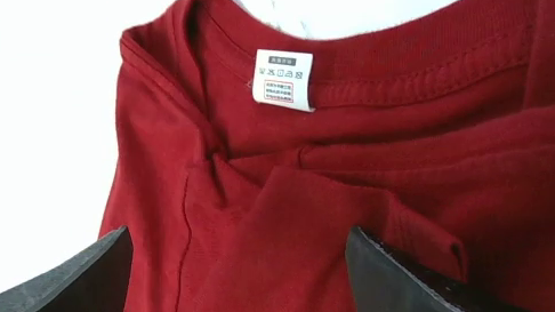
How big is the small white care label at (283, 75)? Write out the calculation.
Real size ~ 2.1 cm
Edges: (281, 106), (286, 51)
Apparent size = sqrt((286 - 281)**2 + (106 - 51)**2) = 55 px
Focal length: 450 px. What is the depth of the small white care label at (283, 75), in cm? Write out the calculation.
Distance = focal length * real size / apparent size = 450 * 2.1 / 55 = 17.2 cm
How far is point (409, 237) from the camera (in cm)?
13.1
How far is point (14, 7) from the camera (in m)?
0.462
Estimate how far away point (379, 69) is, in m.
0.145
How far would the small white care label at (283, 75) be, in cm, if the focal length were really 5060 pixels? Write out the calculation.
Distance = focal length * real size / apparent size = 5060 * 2.1 / 55 = 193.2 cm
